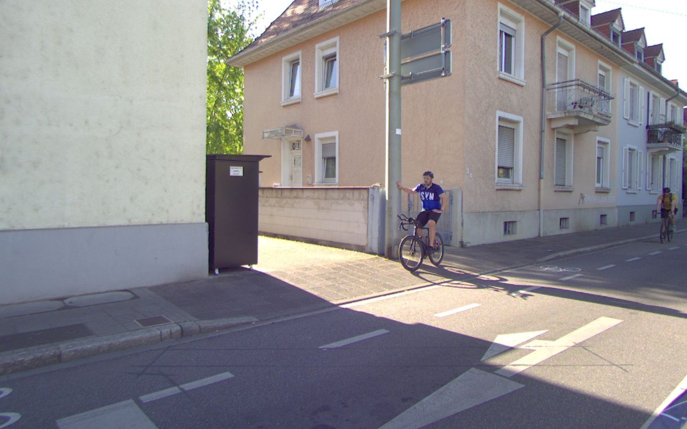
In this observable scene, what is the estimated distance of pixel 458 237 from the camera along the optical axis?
12.2 metres

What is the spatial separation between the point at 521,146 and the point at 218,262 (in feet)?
36.1

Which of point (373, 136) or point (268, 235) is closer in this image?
point (268, 235)

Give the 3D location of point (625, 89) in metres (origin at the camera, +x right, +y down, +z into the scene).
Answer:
(13.07, -5.60, 21.27)

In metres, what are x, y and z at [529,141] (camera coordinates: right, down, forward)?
(6.06, -2.30, 14.84)

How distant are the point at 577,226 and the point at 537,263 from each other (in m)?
8.74

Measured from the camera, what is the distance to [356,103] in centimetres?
1512

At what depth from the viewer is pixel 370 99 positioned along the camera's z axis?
14.7 m

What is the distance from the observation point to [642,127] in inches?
915

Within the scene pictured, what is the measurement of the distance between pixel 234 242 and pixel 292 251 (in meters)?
2.59

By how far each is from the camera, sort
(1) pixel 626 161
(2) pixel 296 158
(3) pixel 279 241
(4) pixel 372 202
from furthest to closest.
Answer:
(1) pixel 626 161
(2) pixel 296 158
(3) pixel 279 241
(4) pixel 372 202

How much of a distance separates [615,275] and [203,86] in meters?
8.25

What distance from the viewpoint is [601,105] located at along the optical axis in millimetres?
16266

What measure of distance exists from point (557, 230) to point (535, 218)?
5.87 feet

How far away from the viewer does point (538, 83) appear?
15.1 metres

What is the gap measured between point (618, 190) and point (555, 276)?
596 inches

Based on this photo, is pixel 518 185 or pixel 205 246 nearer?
pixel 205 246

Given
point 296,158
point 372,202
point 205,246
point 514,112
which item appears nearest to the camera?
point 205,246

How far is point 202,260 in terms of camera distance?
7.05m

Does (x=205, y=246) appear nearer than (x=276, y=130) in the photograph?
Yes

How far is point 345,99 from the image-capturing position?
51.1 ft

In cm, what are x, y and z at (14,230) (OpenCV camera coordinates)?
(-408, 20, 529)

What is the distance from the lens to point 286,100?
17969 mm
